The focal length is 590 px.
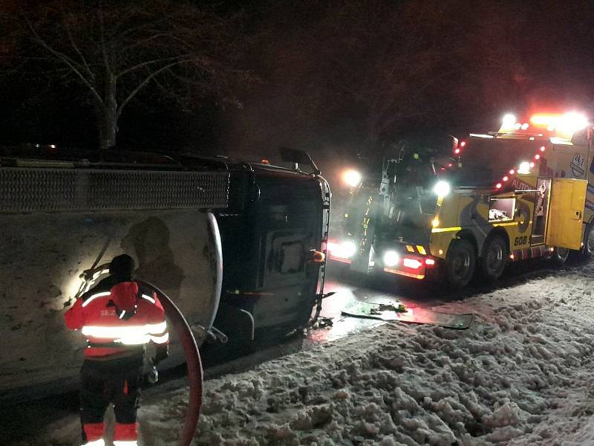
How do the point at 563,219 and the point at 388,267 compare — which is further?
the point at 563,219

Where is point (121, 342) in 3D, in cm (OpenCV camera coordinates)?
(-106, 72, 357)

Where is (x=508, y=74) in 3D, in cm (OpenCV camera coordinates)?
(677, -473, 1894)

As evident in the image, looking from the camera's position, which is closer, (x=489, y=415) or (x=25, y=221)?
(x=25, y=221)

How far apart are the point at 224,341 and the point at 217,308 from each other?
295 millimetres

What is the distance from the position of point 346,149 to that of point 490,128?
5.46 m

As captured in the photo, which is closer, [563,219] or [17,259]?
[17,259]

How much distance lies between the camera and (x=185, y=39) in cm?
1276

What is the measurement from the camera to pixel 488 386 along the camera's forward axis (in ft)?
18.5

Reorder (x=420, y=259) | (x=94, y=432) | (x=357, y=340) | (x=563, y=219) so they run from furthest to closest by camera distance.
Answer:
(x=563, y=219) > (x=420, y=259) > (x=357, y=340) > (x=94, y=432)

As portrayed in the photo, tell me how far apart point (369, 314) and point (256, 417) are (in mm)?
3807

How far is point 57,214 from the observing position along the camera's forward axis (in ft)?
12.7

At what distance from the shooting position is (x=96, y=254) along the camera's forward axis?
404cm

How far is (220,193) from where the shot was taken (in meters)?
4.77

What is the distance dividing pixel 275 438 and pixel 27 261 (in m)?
2.10

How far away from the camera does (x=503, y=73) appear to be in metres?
18.7

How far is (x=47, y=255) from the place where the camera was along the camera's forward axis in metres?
3.83

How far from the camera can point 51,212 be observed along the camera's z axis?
3852mm

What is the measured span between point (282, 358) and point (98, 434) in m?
2.54

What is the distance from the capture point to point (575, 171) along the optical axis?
39.1 ft

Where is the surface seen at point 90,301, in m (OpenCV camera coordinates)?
(-1.23, 0.47, 3.53)

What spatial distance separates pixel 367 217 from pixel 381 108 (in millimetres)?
10012

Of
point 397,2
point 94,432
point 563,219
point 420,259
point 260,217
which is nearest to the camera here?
point 94,432
